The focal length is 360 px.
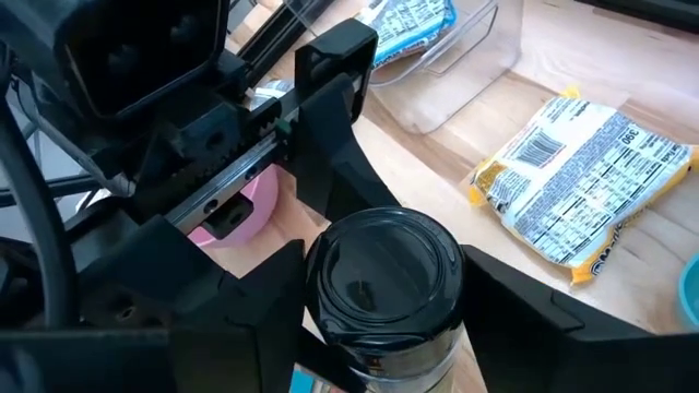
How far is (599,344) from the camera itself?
50 mm

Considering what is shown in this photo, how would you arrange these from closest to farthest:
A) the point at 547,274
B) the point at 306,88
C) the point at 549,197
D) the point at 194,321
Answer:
the point at 194,321
the point at 306,88
the point at 549,197
the point at 547,274

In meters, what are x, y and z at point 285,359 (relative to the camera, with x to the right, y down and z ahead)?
(-0.014, 0.036, 0.078)

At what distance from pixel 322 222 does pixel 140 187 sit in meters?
0.299

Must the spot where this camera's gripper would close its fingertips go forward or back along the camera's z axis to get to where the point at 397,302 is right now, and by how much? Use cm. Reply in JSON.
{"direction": "back", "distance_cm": 2.3}

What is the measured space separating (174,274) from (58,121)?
5.5 cm

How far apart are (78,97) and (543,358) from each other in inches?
4.51

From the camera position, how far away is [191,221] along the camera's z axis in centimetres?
12.6

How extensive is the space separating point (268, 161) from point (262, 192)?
9.84 inches

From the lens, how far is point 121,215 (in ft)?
0.341

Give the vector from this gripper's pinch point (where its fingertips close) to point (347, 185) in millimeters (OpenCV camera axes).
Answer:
(-11, -23, 19)

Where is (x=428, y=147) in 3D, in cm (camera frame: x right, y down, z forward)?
(8.4, -5.4, 37.7)

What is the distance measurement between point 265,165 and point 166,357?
11.5cm

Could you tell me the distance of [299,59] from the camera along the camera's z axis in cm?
14.8

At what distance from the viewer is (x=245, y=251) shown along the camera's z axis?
44.4 centimetres

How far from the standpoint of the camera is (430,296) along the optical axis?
86 mm

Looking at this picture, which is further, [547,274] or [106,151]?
[547,274]

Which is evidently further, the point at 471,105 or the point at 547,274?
the point at 471,105

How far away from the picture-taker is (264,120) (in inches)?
5.45

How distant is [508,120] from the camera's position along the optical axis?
0.346 meters

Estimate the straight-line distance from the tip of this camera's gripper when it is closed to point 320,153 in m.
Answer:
0.046

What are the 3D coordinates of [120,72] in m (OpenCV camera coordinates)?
(-0.057, -0.031, 0.088)

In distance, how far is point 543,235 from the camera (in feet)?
0.864

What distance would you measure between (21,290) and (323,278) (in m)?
0.075

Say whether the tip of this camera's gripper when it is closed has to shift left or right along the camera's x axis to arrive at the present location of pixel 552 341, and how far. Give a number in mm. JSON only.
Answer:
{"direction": "right", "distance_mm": 24}

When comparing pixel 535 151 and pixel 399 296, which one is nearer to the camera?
pixel 399 296

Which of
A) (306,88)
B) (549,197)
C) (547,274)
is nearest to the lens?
(306,88)
